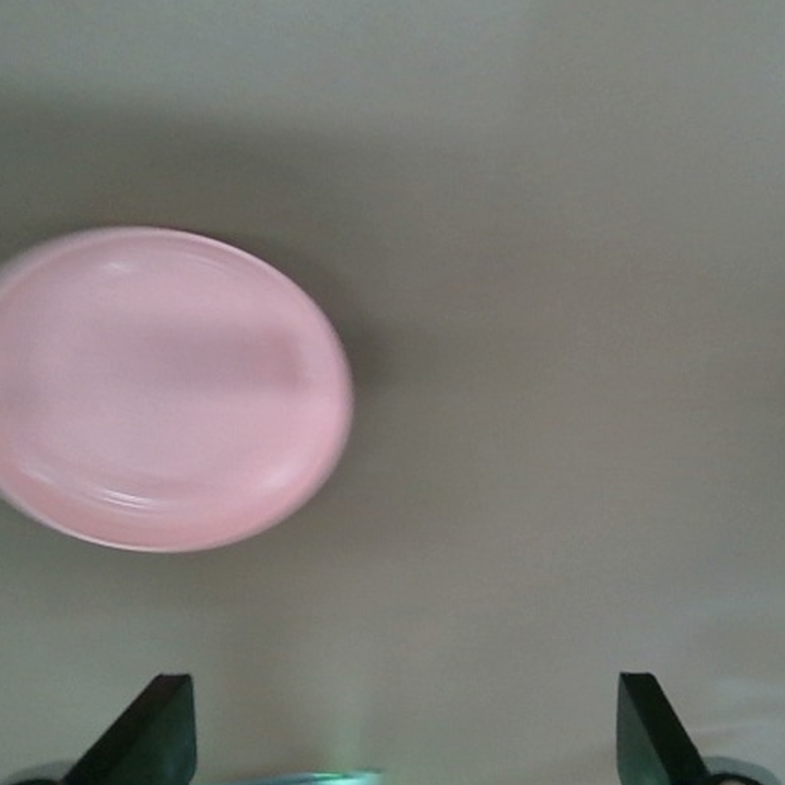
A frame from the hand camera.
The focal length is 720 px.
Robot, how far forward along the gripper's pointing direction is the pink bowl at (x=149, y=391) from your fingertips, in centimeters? 24.4 cm
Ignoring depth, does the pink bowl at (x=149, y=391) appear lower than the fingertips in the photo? No
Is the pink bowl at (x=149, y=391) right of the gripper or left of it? Left
